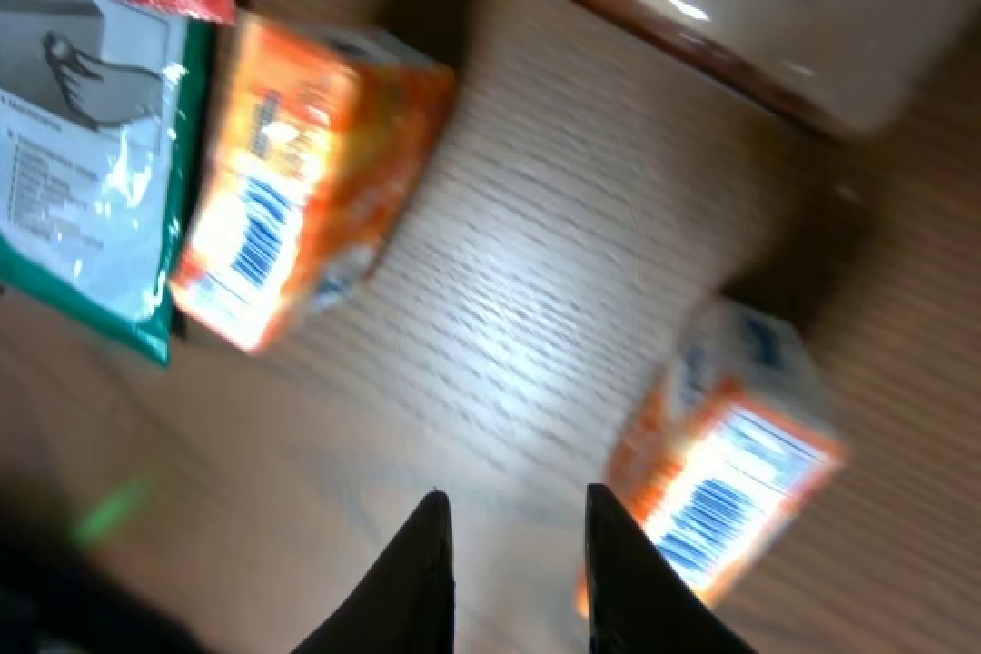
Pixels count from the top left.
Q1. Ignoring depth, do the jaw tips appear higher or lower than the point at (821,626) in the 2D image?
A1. higher

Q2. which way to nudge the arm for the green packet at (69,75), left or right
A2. left

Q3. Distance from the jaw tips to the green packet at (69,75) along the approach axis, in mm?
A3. about 111 mm

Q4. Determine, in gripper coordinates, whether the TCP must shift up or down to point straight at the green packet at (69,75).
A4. up

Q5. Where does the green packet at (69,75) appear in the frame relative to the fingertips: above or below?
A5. above

